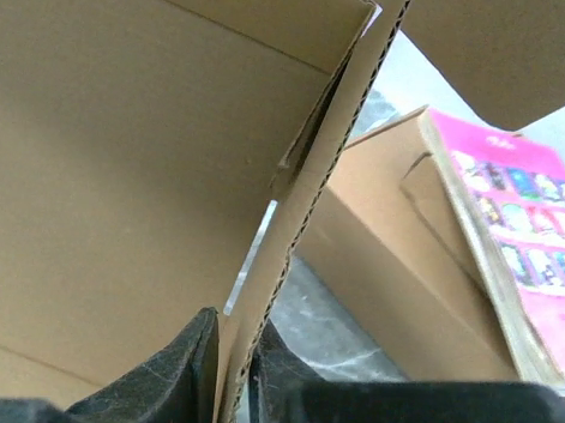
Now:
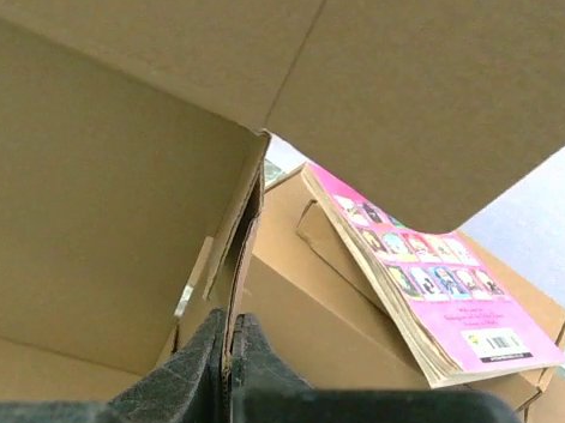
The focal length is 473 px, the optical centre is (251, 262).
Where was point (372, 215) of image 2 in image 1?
[496, 179]
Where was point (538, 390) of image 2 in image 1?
out of view
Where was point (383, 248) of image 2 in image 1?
[500, 222]
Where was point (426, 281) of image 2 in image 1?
[547, 268]
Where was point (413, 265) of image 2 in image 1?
[534, 247]
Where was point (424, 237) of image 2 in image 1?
[554, 215]
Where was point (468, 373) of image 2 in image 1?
out of view
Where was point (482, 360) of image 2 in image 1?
out of view
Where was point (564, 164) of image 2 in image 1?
out of view
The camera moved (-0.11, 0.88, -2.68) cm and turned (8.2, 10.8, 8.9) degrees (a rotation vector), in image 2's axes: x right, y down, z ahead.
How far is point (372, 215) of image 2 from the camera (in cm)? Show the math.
Same point in image 1: (496, 179)
Lens distortion: small
With the camera's turn undone = (496, 179) rotated by (-8.2, -10.8, -8.9) degrees = (380, 224)
Shift in y = 224 - 215 = 9 px, too small to triangulate
Depth by eye ≈ 36.0 cm
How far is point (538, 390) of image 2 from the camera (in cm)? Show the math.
Same point in image 1: out of view, so can't triangulate
Depth by eye ≈ 29.4 cm
